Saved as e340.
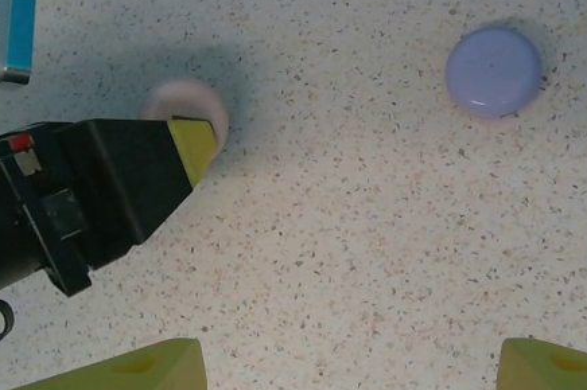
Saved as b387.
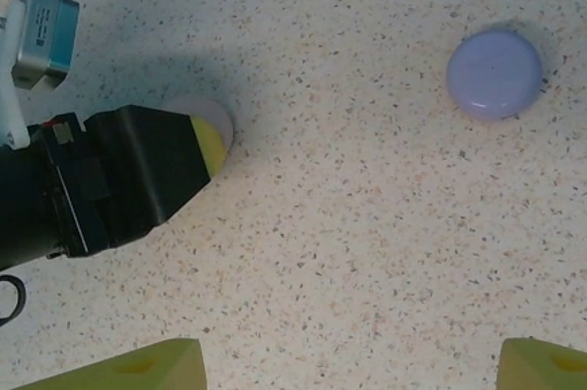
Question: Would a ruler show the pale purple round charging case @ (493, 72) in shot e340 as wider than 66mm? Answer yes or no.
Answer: no

